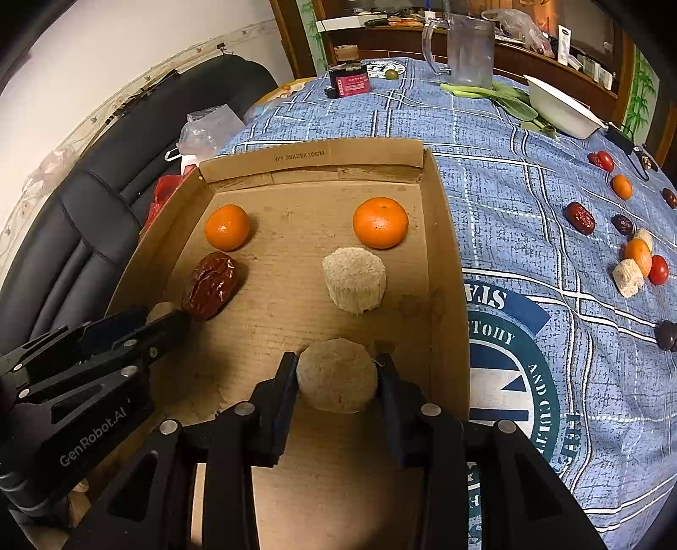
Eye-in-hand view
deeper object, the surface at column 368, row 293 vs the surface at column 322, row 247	the surface at column 322, row 247
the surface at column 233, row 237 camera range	0.165 metres
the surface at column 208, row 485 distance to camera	0.043 metres
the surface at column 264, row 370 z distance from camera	0.133 metres
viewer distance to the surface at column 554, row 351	0.111 metres
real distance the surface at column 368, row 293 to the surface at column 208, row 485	0.107 metres
